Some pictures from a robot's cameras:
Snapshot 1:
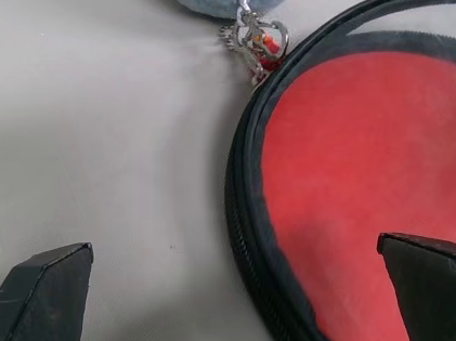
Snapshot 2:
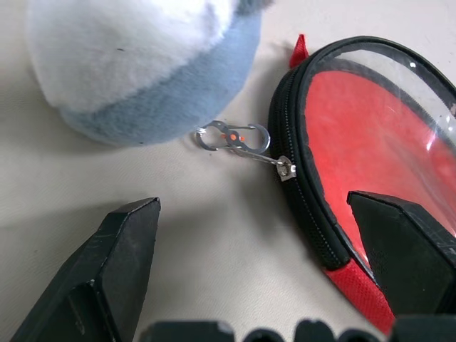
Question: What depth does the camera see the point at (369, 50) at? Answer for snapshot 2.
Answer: 18.8 centimetres

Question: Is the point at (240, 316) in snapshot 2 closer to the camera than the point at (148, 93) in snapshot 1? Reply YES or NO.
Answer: YES

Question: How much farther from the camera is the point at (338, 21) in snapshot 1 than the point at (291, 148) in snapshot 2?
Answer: 4.6 centimetres

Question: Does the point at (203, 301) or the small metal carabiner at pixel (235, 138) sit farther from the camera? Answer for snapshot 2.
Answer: the small metal carabiner at pixel (235, 138)

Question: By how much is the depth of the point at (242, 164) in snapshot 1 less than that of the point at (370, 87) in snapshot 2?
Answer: 5.3 centimetres

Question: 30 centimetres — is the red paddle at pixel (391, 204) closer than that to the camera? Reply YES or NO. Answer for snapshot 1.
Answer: YES

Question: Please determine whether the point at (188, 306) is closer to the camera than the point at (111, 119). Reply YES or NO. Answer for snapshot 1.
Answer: YES

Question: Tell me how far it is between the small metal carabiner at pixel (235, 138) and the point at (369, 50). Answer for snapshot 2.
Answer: 12.4 centimetres

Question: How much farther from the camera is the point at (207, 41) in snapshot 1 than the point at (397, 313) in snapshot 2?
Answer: 12.4 centimetres

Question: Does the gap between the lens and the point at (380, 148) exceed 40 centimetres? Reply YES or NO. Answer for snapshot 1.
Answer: NO

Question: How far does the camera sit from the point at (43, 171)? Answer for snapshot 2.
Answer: 10.4 centimetres

